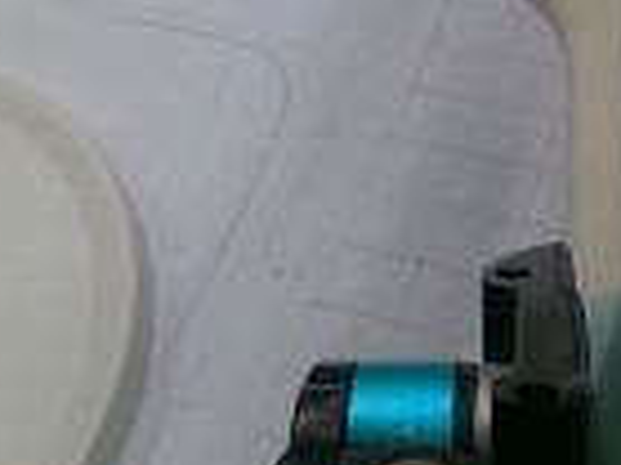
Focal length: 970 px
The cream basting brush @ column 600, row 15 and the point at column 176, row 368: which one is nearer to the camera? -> the cream basting brush @ column 600, row 15
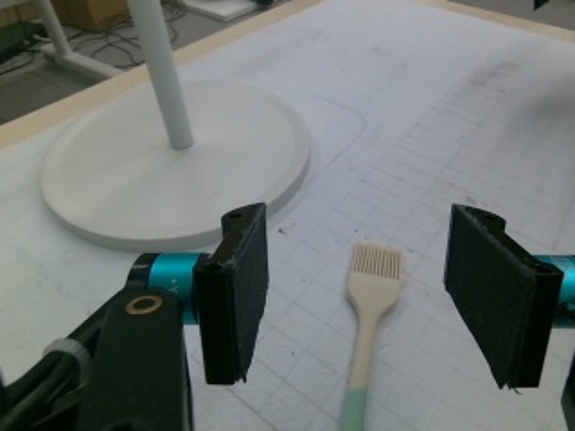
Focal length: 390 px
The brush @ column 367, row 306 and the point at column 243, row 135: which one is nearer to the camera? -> the brush @ column 367, row 306
